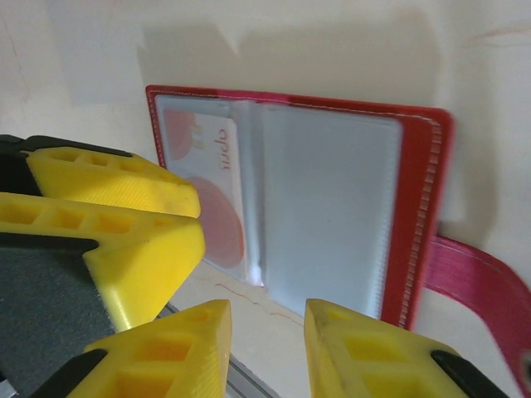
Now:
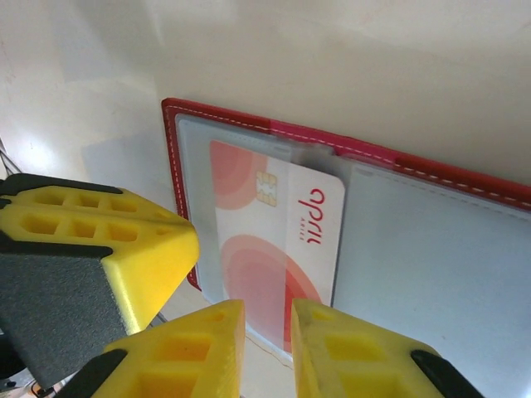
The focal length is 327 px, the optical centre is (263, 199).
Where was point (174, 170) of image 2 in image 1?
[156, 143]
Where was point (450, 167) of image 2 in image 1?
[319, 98]
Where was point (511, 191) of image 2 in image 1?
[349, 106]
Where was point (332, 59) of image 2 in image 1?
[248, 39]
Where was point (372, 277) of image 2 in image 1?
[288, 190]
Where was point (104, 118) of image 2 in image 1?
[103, 115]
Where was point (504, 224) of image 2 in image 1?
[350, 128]
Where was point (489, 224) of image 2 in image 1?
[343, 130]
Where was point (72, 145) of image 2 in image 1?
hidden
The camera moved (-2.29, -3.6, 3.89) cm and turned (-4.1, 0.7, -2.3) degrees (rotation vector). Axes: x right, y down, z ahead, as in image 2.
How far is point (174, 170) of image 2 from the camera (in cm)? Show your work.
Match in image 1: (156, 143)
Lens distortion: small
Without the rotation = (156, 143) rotated by (4.1, -0.7, 2.3) degrees = (153, 114)
Parallax in y = 114 - 170 = -56 px
Pixels from centre = 114 - 199 = -85 px
Depth = (focal length · move down - pixels from centre · move ahead) / parallax = (327 · (-3.6) - (-85) · 3.89) / (-56) = (-1177.2 - (-330.65)) / (-56) = -846.55 / (-56) = 15.1 cm
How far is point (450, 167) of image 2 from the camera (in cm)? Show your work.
Match in image 1: (319, 98)
Lens distortion: small
Without the rotation = (319, 98) rotated by (4.1, -0.7, 2.3) degrees = (321, 74)
Parallax in x = 321 - 450 = -129 px
Pixels from centre = 321 - 263 = 58 px
Depth = (focal length · move right - pixels from centre · move ahead) / parallax = (327 · (-2.29) - 58 · 3.89) / (-129) = (-748.83 - 225.62) / (-129) = -974.45 / (-129) = 7.6 cm
